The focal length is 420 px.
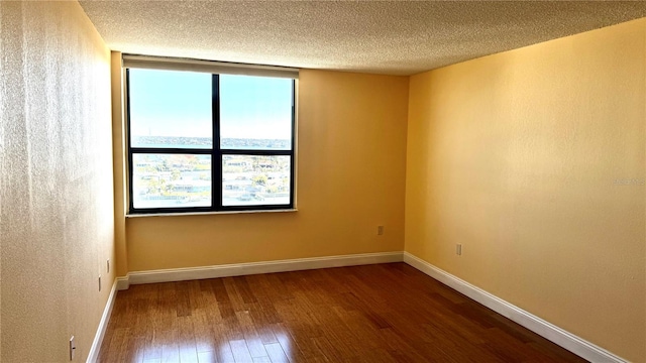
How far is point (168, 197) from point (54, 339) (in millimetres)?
2627

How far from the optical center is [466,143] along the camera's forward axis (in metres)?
4.14

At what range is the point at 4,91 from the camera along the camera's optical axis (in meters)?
1.31

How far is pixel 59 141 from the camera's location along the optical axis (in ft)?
6.52

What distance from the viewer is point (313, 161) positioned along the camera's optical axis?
15.8ft

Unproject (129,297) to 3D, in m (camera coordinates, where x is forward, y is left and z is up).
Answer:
(3.93, 1.79, -1.08)

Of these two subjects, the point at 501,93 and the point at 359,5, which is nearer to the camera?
the point at 359,5

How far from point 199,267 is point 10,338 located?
126 inches

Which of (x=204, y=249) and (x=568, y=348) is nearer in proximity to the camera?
(x=568, y=348)

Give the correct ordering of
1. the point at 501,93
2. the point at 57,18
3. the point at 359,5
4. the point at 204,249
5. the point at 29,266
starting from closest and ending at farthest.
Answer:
the point at 29,266 < the point at 57,18 < the point at 359,5 < the point at 501,93 < the point at 204,249

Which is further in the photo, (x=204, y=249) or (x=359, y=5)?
(x=204, y=249)

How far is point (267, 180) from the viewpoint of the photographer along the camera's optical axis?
4.75 meters

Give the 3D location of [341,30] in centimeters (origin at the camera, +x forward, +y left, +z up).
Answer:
(304, -13, 108)

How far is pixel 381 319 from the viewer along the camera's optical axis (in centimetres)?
358

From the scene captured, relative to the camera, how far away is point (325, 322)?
3484 mm

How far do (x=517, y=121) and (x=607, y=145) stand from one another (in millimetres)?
796

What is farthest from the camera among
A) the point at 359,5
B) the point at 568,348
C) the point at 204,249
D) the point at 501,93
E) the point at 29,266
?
the point at 204,249

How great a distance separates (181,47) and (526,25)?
2.74 m

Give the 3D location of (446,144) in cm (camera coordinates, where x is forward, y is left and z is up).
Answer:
(445, -130, 39)

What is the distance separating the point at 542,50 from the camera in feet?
10.8

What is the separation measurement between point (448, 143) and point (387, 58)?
1.11 meters

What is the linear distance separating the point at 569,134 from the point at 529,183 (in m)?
0.51

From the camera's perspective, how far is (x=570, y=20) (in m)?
2.71
